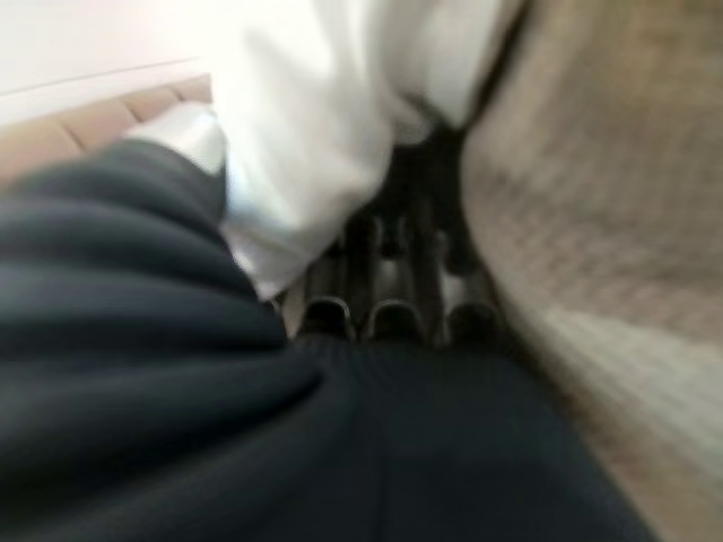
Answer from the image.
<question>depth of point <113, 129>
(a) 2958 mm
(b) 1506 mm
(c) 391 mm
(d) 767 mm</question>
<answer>d</answer>
